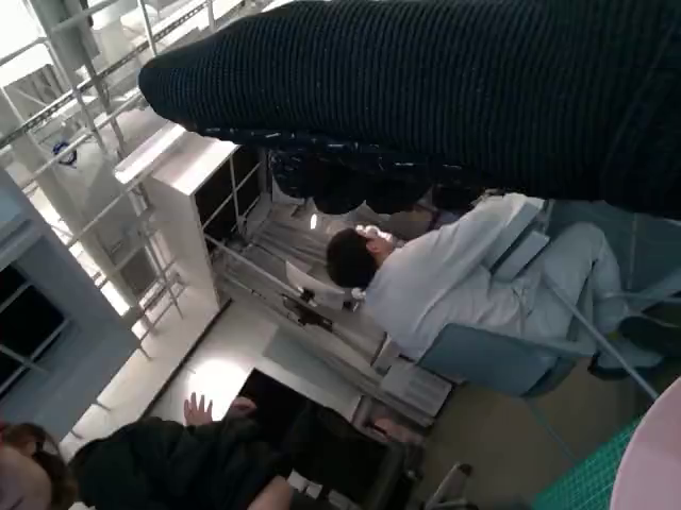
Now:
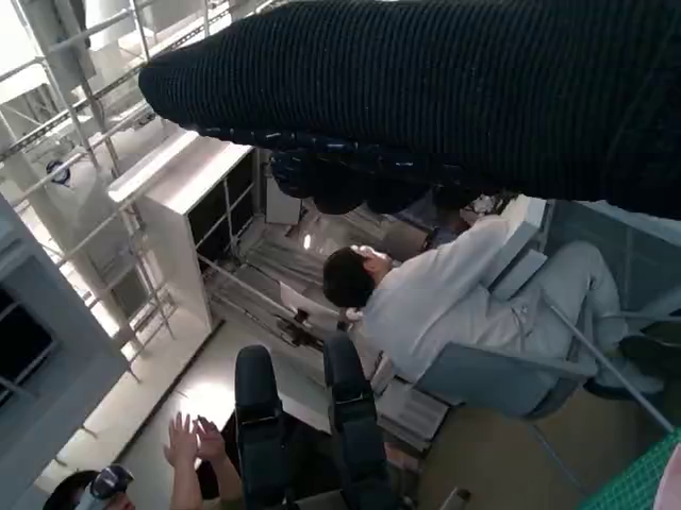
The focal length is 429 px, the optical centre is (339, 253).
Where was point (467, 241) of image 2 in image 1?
[469, 223]
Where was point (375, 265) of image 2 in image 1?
[377, 246]
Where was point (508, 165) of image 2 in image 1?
on the gripper
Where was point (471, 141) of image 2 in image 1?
on the gripper
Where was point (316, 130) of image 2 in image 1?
on the gripper
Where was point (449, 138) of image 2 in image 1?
on the gripper
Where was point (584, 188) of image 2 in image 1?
on the gripper
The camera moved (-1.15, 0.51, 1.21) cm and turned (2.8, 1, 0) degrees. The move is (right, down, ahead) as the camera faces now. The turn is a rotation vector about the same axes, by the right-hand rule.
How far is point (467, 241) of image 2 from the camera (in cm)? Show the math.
In image 1: (469, 223)
Lens distortion: small
Without the rotation = (469, 223) rotated by (-2.8, -1, 0) degrees = (461, 244)
Shift in x = 461 - 467 = -6 px, too small to triangulate
Estimated depth ≈ 103.3 cm
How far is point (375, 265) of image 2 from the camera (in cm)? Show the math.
In image 1: (377, 246)
Lens distortion: small
Without the rotation = (377, 246) rotated by (-2.8, -1, 0) degrees = (369, 267)
Shift in x = 369 - 375 = -6 px, too small to triangulate
Estimated depth ≈ 119.1 cm
